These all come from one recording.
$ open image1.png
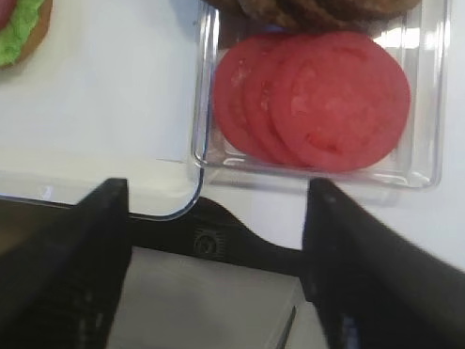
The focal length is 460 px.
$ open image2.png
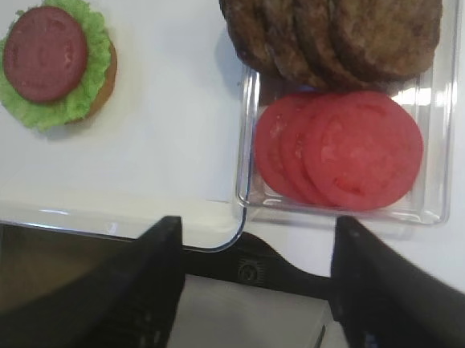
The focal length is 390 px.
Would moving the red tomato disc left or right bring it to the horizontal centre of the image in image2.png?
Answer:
Left
